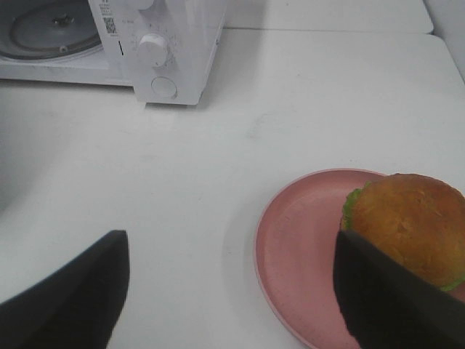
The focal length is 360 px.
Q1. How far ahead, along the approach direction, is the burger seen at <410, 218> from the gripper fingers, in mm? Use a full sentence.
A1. The axial distance from the jaws to the burger seen at <410, 218> is 132 millimetres.

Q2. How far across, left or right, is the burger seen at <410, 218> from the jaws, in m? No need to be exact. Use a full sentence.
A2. The lateral offset of the burger seen at <410, 218> from the gripper fingertips is 0.13 metres right.

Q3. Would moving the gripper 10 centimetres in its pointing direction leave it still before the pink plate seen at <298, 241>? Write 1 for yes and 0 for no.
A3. 1

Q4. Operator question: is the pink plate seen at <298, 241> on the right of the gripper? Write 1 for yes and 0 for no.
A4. 1

